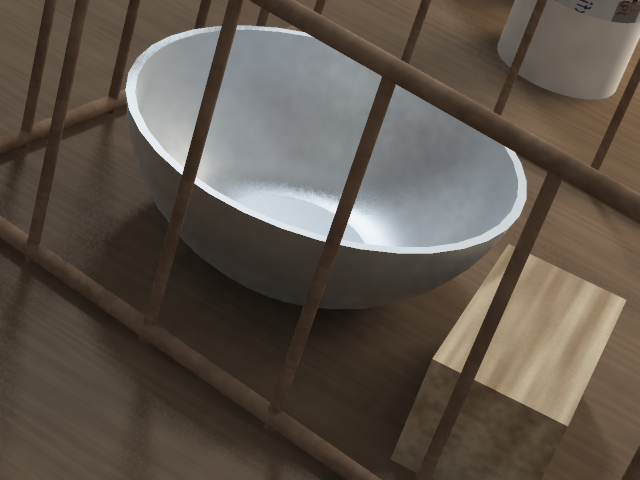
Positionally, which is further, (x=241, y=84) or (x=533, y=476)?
(x=241, y=84)

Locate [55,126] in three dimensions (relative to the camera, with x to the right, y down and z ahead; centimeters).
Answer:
(-7.6, -3.3, 40.6)

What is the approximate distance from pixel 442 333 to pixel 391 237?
0.148 ft

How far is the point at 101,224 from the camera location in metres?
0.459

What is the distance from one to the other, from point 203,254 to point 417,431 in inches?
3.43

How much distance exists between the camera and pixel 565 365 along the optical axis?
399 mm

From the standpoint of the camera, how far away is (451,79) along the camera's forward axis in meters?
0.624

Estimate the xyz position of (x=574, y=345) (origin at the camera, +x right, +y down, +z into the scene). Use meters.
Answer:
(0.074, 0.031, 0.408)

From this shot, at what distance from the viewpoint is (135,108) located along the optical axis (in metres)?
0.428

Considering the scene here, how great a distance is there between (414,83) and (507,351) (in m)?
0.098

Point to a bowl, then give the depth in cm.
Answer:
[304, 164], 50.8 cm

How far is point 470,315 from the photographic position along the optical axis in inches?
15.98

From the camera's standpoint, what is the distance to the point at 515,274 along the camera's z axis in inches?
13.26

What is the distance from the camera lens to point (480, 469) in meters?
0.393

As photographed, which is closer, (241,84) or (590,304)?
(590,304)

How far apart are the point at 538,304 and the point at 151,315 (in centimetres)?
11.5

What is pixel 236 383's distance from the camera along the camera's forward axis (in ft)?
1.319
